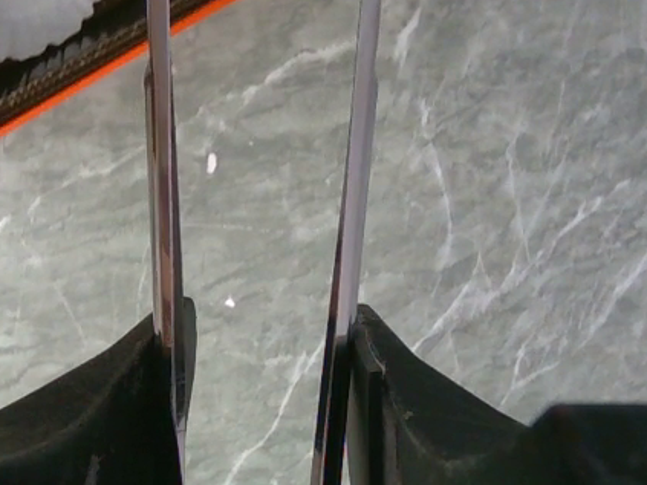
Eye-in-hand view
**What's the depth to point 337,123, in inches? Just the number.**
10.8

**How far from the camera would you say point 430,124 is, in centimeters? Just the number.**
28.5

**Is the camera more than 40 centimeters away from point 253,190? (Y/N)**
N

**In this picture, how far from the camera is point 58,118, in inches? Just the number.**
9.7

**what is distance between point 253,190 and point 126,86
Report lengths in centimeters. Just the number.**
6.6

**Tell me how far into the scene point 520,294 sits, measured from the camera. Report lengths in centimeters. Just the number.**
34.2

